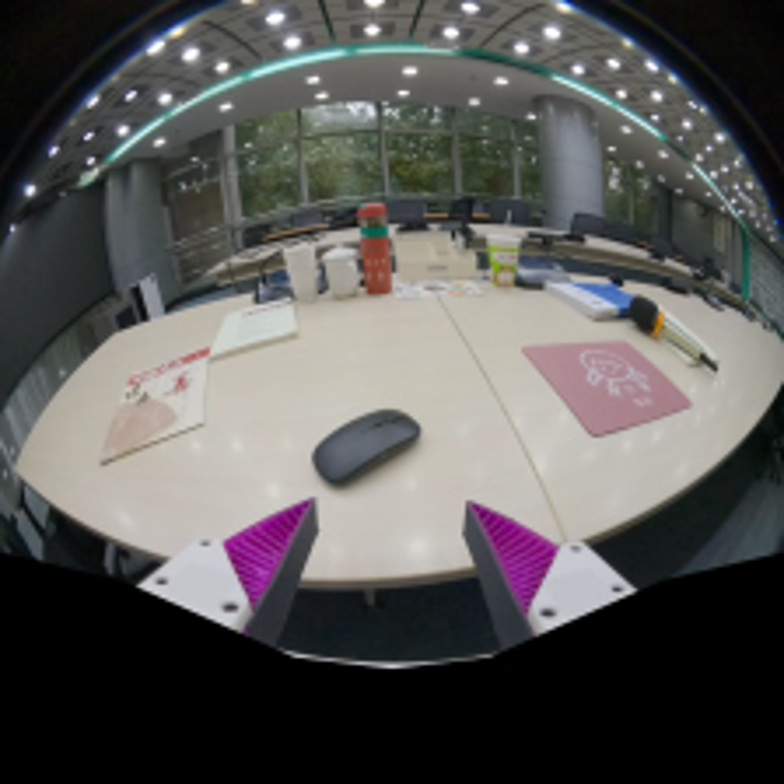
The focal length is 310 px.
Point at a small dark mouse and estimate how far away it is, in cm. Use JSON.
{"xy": [365, 442], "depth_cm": 28.1}
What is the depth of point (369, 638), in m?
0.70
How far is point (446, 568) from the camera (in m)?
0.20
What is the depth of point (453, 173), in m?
4.39
